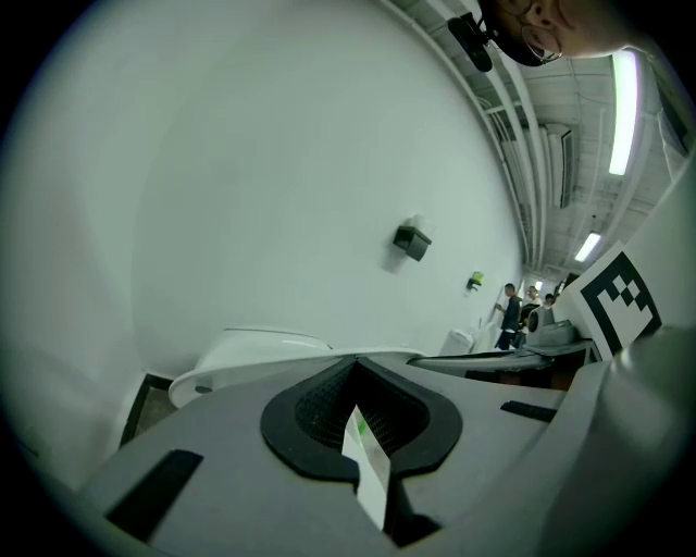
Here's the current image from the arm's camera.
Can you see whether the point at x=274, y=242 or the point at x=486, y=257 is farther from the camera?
the point at x=486, y=257
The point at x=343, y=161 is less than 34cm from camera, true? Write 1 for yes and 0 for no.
0
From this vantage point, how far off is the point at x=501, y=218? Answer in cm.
164.0cm
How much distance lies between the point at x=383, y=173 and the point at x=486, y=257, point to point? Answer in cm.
170.0cm
